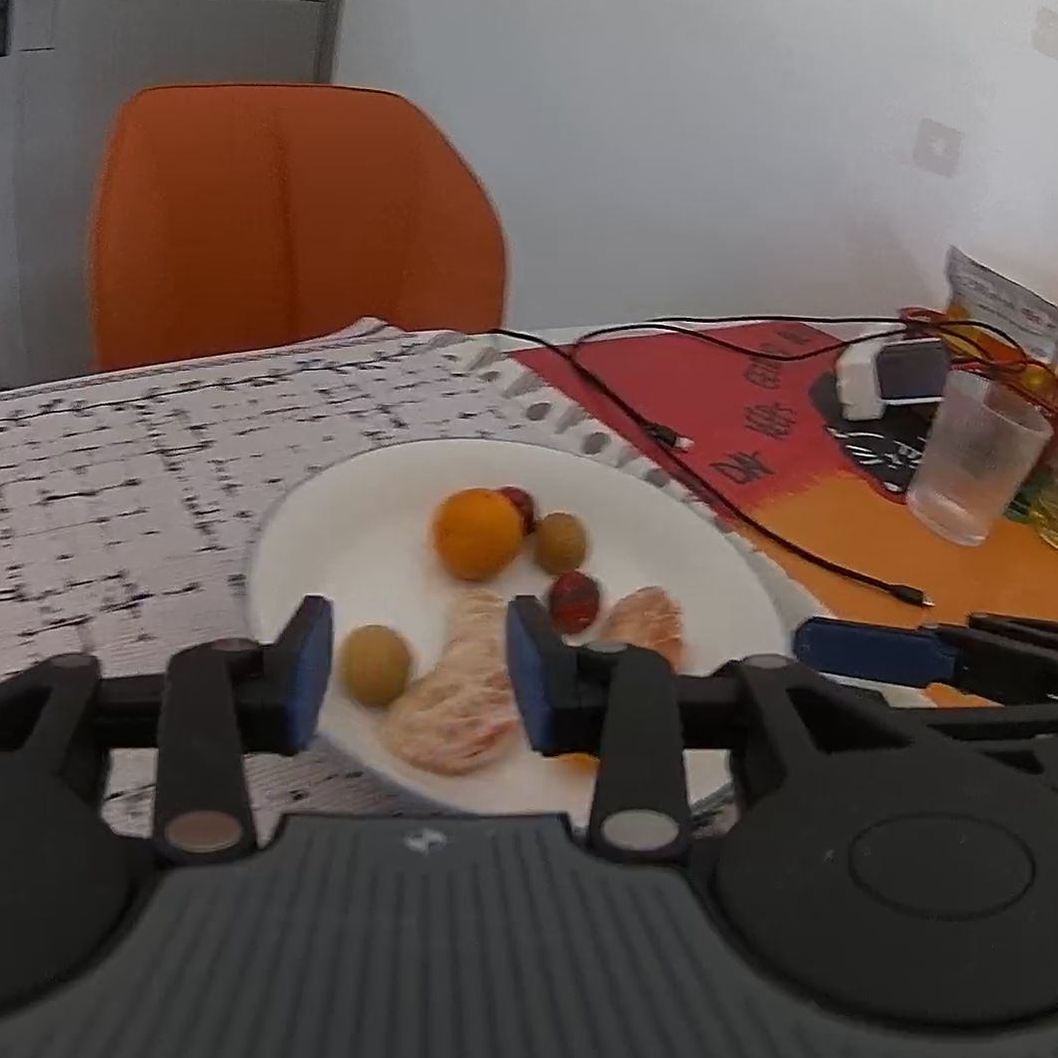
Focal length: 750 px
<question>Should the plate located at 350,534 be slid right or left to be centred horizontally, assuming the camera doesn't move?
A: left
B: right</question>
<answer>B: right</answer>
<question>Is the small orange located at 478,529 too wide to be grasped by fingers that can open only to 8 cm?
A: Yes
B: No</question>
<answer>B: No</answer>
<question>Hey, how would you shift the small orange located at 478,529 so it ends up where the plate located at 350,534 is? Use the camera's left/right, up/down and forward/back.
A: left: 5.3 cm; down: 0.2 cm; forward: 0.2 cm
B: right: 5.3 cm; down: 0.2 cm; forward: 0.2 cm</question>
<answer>A: left: 5.3 cm; down: 0.2 cm; forward: 0.2 cm</answer>
